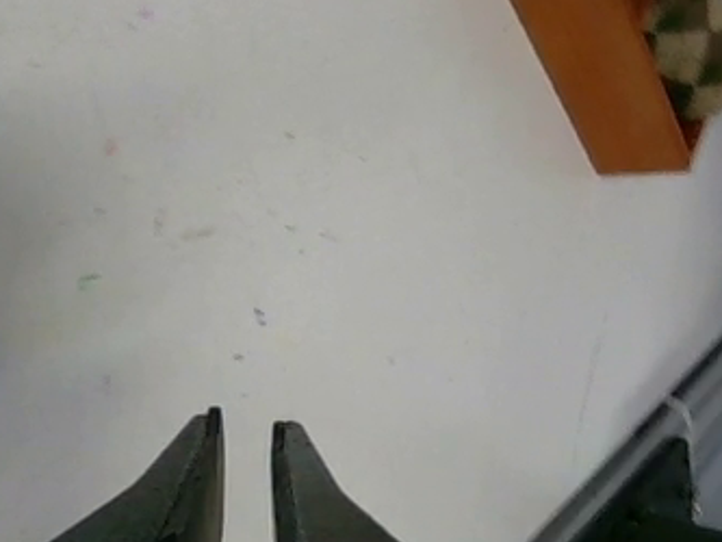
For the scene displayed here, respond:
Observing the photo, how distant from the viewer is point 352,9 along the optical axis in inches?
12.54

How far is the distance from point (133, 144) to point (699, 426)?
0.489 meters

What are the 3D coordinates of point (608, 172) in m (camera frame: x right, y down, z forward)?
(0.130, -0.051, 0.469)

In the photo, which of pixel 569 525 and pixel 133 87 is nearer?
pixel 133 87

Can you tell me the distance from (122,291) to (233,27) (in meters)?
0.094

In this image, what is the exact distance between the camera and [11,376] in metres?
0.220

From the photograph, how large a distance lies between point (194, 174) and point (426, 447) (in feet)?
0.549

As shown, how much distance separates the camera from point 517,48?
40.5 cm

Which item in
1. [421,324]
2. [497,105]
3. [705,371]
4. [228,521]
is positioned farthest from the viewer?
[705,371]

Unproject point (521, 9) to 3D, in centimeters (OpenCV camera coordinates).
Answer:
(7.1, -11.7, 40.0)

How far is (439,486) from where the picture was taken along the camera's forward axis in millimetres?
375

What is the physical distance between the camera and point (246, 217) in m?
0.283

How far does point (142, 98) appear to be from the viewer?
24.9 cm

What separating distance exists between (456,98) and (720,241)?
0.338m

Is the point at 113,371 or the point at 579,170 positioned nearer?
the point at 113,371

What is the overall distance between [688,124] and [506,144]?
107mm

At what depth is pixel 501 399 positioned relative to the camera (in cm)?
41.1

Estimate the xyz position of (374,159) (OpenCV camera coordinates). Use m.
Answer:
(0.004, -0.042, 0.332)

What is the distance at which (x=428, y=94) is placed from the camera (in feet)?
1.166

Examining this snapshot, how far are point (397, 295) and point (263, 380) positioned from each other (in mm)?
78

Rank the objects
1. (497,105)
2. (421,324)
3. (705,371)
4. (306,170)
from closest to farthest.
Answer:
(306,170) < (421,324) < (497,105) < (705,371)

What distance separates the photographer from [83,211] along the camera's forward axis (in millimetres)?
235

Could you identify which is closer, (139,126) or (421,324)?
(139,126)
